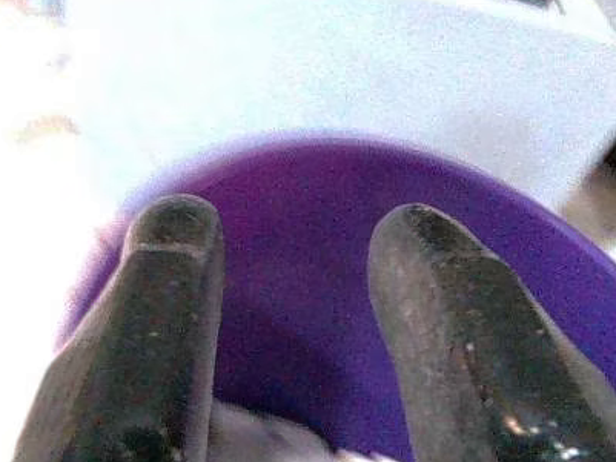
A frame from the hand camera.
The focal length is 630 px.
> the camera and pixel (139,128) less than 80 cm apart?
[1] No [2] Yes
[2]
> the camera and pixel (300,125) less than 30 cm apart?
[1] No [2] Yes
[1]
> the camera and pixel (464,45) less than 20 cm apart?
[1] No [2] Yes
[1]
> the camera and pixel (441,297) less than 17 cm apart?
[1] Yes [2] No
[1]
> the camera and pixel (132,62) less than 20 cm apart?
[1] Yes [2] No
[2]
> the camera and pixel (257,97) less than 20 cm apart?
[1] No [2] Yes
[1]
